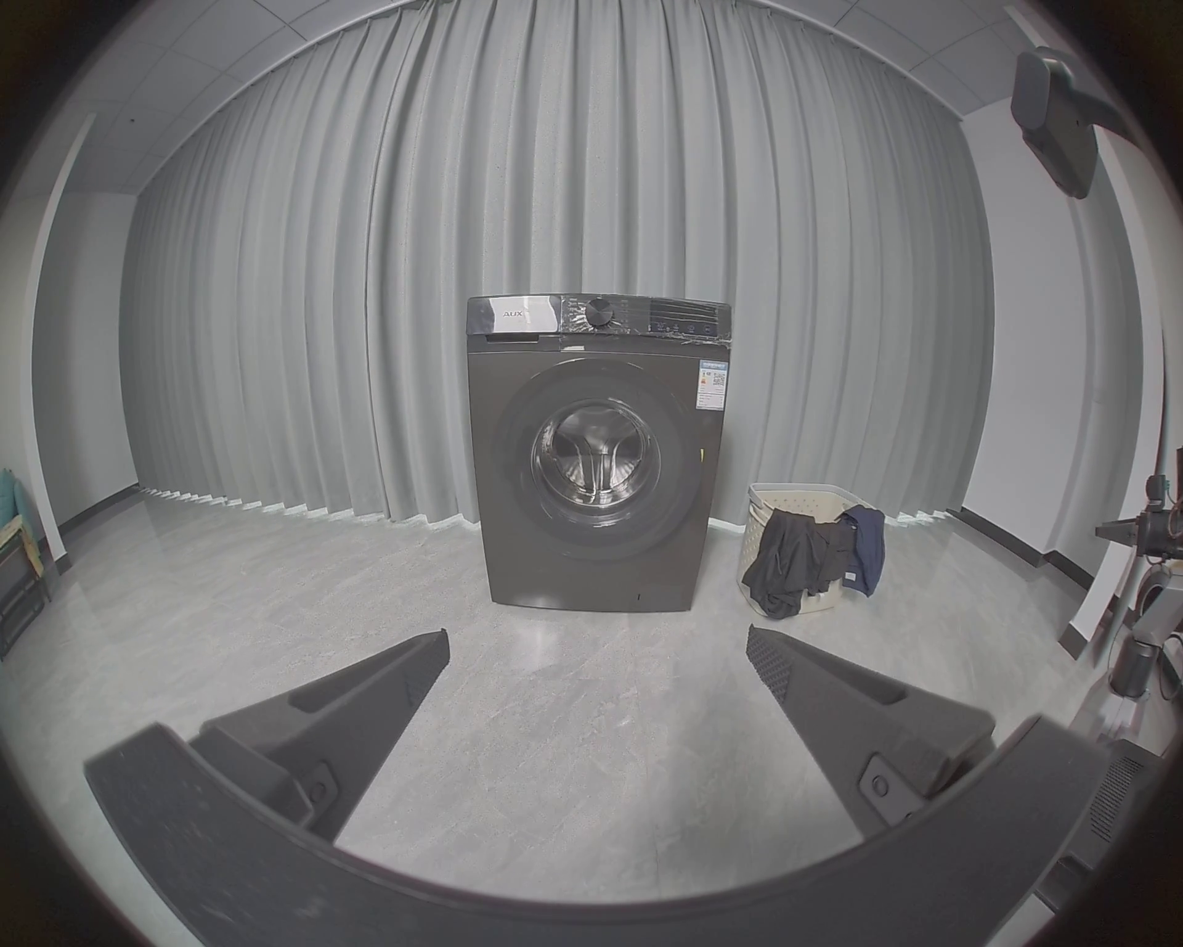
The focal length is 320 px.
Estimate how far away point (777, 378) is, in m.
1.24
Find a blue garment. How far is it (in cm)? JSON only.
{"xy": [864, 567], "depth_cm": 71.3}
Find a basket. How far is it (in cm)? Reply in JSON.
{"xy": [823, 501], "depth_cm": 98.5}
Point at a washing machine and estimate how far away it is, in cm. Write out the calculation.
Location: (597, 399)
Opposite edges: (473, 449), (717, 455)
Size in pixels = √((717 − 473)² + (455 − 449)²) = 244 px
Real size ≈ 58.9 cm
Depth = focal length × real size ÷ size in pixels = 320 × 58.9 ÷ 244 = 77.2 cm
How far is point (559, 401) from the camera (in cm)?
71.2
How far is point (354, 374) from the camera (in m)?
1.16
